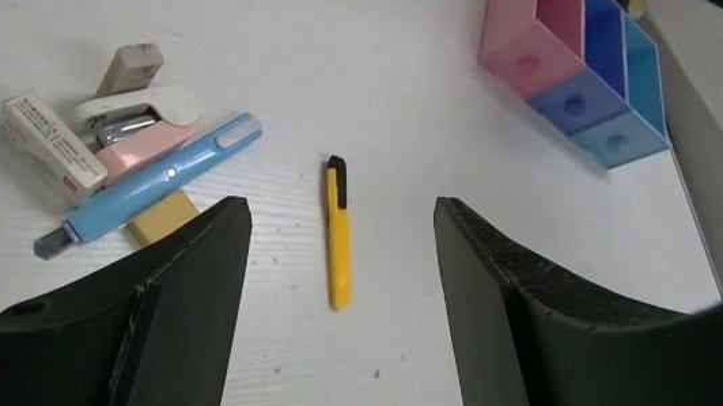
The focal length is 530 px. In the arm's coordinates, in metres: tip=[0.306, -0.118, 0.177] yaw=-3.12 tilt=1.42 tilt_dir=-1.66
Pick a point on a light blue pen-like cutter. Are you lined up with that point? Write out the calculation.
Light blue pen-like cutter: pixel (137, 192)
Going straight down, the gripper lands at: (158, 311)
Gap right in the picture ~ -0.024 m
Gap up in the picture ~ 0.058 m
Picture right, in the arm's axes = (cos(yaw), sin(yaw)) = (cos(-3.12), sin(-3.12)) = (-1.000, -0.022)
Picture up, in the arm's axes = (-sin(yaw), cos(yaw)) = (0.022, -1.000)
Move = gap right * picture right + gap up * picture up = -0.024 * (-1.000, -0.022) + 0.058 * (0.022, -1.000) = (0.025, -0.057) m
Goal = tip + move = (0.306, -0.118) + (0.025, -0.057) = (0.331, -0.175) m
Length of the move = sqrt(0.025**2 + (-0.057)**2) = 0.062 m
Lined up (within 0.02 m)? 0.062 >= 0.02, so no
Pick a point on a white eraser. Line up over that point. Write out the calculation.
White eraser: pixel (41, 137)
Going straight down, the gripper lands at: (158, 311)
Gap right in the picture ~ -0.075 m
Gap up in the picture ~ 0.066 m
Picture right, in the arm's axes = (cos(yaw), sin(yaw)) = (cos(-3.12), sin(-3.12)) = (-1.000, -0.022)
Picture up, in the arm's axes = (-sin(yaw), cos(yaw)) = (0.022, -1.000)
Move = gap right * picture right + gap up * picture up = -0.075 * (-1.000, -0.022) + 0.066 * (0.022, -1.000) = (0.076, -0.064) m
Goal = tip + move = (0.306, -0.118) + (0.076, -0.064) = (0.382, -0.182) m
Length of the move = sqrt(0.076**2 + (-0.064)**2) = 0.099 m
Lined up before the move (within 0.02 m)? 0.099 >= 0.02, so no
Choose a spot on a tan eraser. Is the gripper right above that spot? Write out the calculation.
Tan eraser: pixel (135, 65)
Going straight down, the gripper lands at: (158, 311)
Gap right in the picture ~ -0.046 m
Gap up in the picture ~ 0.103 m
Picture right, in the arm's axes = (cos(yaw), sin(yaw)) = (cos(-3.12), sin(-3.12)) = (-1.000, -0.022)
Picture up, in the arm's axes = (-sin(yaw), cos(yaw)) = (0.022, -1.000)
Move = gap right * picture right + gap up * picture up = -0.046 * (-1.000, -0.022) + 0.103 * (0.022, -1.000) = (0.048, -0.102) m
Goal = tip + move = (0.306, -0.118) + (0.048, -0.102) = (0.354, -0.220) m
Length of the move = sqrt(0.048**2 + (-0.102)**2) = 0.113 m
Lined up (within 0.02 m)? 0.113 >= 0.02, so no
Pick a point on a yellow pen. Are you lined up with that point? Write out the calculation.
Yellow pen: pixel (337, 196)
Going straight down, the gripper lands at: (158, 311)
Gap right in the picture ~ 0.102 m
Gap up in the picture ~ 0.086 m
Picture right, in the arm's axes = (cos(yaw), sin(yaw)) = (cos(-3.12), sin(-3.12)) = (-1.000, -0.022)
Picture up, in the arm's axes = (-sin(yaw), cos(yaw)) = (0.022, -1.000)
Move = gap right * picture right + gap up * picture up = 0.102 * (-1.000, -0.022) + 0.086 * (0.022, -1.000) = (-0.100, -0.088) m
Goal = tip + move = (0.306, -0.118) + (-0.100, -0.088) = (0.206, -0.206) m
Length of the move = sqrt((-0.100)**2 + (-0.088)**2) = 0.133 m
Lined up (within 0.02 m)? 0.133 >= 0.02, so no
